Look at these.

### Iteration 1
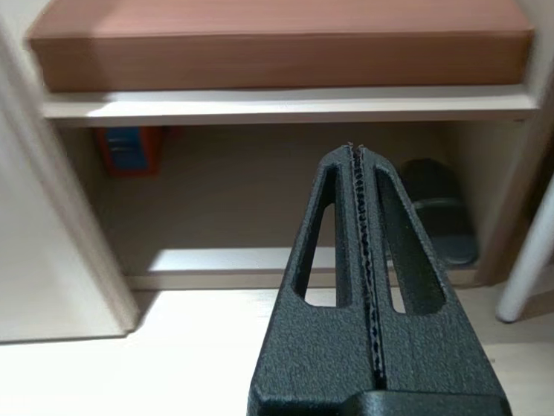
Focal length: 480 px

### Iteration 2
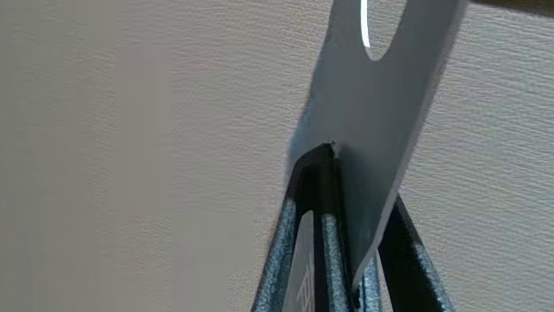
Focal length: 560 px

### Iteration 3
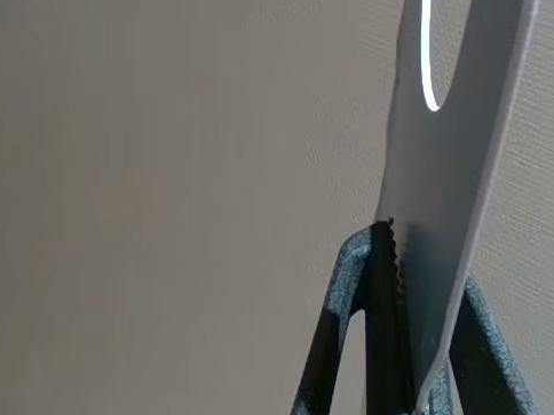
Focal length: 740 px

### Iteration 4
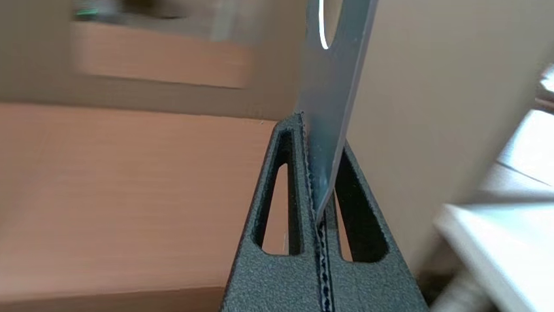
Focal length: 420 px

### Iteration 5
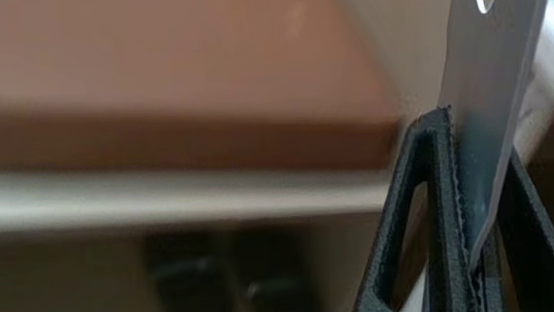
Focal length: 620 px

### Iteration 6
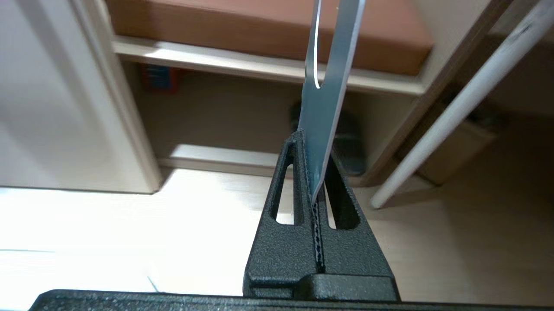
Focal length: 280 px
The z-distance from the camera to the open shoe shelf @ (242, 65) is 59.3 centimetres.
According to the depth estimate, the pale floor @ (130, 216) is 78.9 centimetres from the camera.
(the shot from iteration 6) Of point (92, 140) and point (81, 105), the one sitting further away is point (92, 140).
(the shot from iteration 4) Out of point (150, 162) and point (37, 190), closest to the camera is point (37, 190).
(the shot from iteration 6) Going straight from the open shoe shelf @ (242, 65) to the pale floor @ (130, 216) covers 53.7 centimetres.
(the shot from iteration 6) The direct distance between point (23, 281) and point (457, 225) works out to 123.6 centimetres.
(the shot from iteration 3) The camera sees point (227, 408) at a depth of 31.8 centimetres.
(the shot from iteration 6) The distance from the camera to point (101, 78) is 49.7 centimetres.
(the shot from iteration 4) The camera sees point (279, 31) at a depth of 85.5 centimetres.
